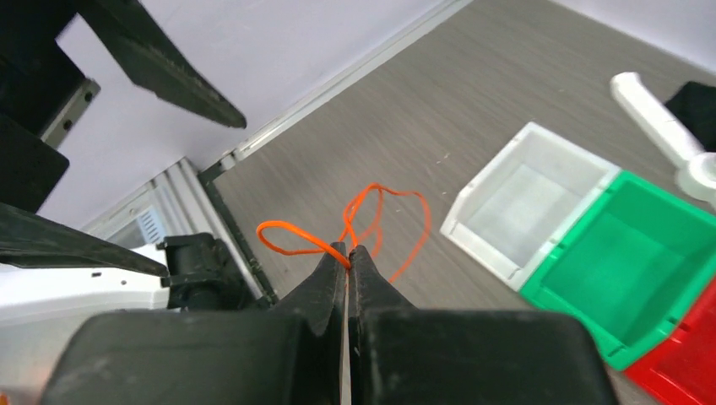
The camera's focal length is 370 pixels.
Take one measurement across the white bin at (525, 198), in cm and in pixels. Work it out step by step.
Physical size ≈ 18.7 cm
Edges: (474, 258), (573, 143)
Size in pixels = √((573 − 474)² + (258 − 143)²) = 152 px
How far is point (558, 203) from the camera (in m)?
0.494
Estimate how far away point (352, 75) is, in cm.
71.3
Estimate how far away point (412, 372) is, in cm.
3.1
